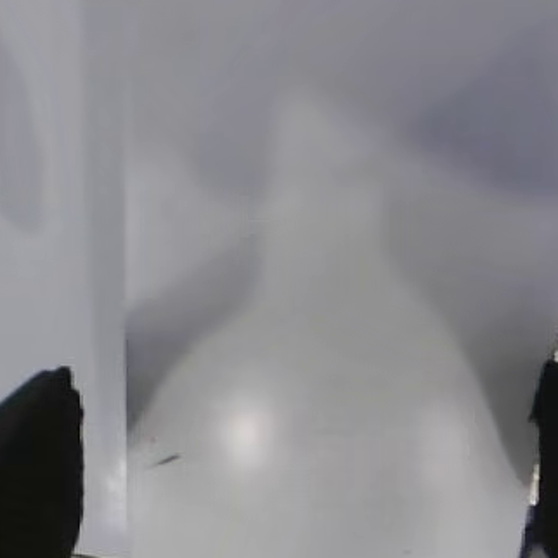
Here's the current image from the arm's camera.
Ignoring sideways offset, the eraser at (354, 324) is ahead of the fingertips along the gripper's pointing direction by 9 millimetres.
